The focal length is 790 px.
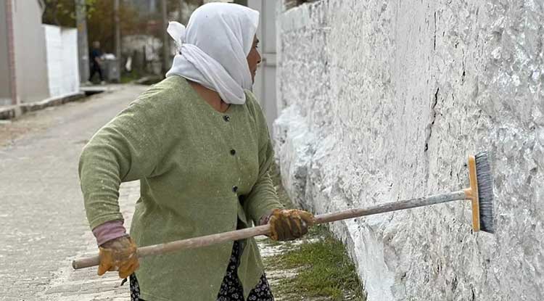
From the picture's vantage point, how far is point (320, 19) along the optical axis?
6223mm

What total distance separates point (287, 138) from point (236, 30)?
453cm

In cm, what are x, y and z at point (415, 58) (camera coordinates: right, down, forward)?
(62, -40, 344)

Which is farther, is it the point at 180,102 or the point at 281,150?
the point at 281,150

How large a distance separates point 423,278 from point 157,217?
118cm

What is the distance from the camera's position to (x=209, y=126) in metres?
2.69

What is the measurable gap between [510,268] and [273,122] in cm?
636

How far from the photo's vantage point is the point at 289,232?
8.67ft

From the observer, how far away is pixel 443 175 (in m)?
2.98

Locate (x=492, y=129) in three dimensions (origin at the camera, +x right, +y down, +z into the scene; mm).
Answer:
(682, -65, 2451)

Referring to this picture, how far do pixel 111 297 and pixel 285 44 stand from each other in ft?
14.8

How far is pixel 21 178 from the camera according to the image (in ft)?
30.1

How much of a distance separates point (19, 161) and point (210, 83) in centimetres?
860

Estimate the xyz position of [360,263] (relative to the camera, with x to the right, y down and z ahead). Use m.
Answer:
(0.47, 0.60, 4.21)

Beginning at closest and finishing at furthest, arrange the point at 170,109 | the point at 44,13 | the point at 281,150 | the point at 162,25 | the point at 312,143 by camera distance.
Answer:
the point at 170,109 < the point at 312,143 < the point at 281,150 < the point at 44,13 < the point at 162,25

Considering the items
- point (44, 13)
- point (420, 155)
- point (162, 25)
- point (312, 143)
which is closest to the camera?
point (420, 155)

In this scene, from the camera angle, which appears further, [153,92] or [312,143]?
[312,143]

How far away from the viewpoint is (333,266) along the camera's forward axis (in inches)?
183

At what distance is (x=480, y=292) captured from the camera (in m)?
2.57

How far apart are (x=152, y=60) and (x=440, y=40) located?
37.9 metres

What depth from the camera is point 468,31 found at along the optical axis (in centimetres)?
267

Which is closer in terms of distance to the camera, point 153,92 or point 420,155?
point 153,92

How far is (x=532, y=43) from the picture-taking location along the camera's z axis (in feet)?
6.89
